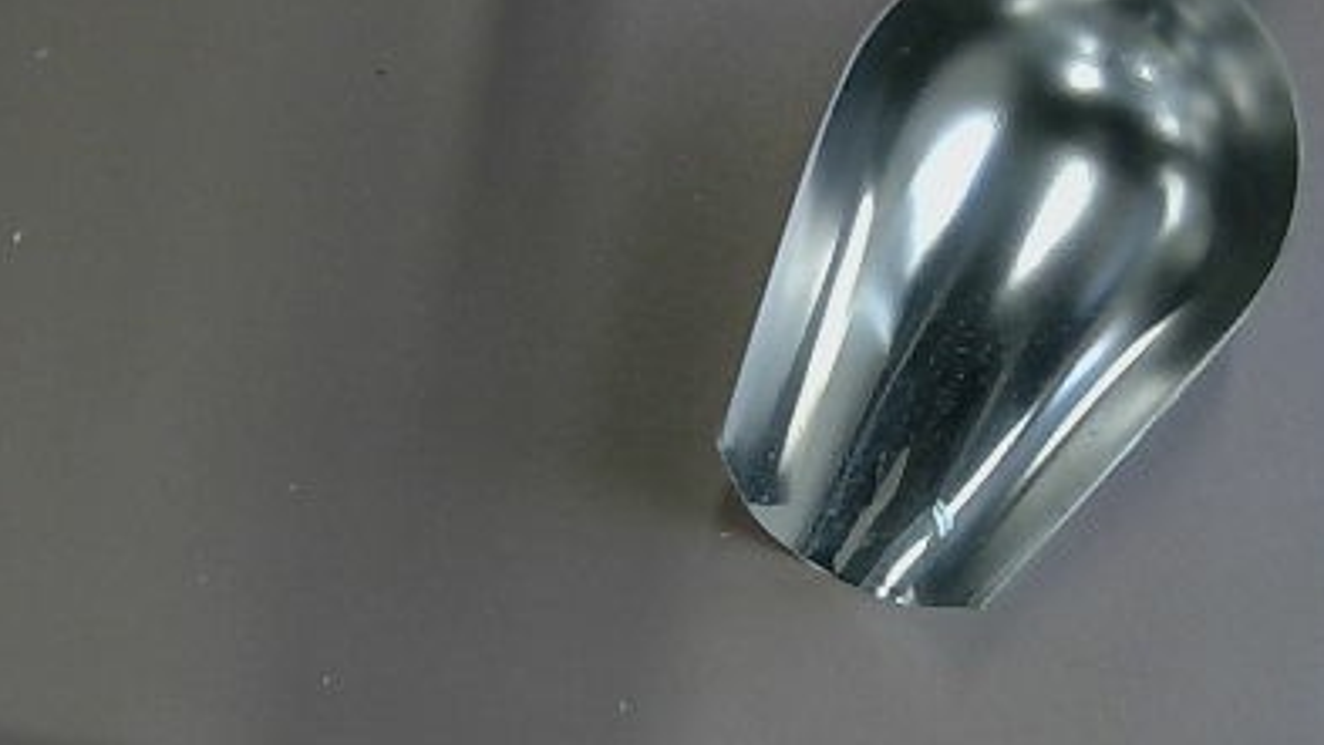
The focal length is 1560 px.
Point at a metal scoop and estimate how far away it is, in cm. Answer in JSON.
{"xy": [1019, 311], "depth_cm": 33.2}
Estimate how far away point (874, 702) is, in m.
0.35
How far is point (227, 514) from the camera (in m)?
0.35
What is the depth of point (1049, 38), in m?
0.33
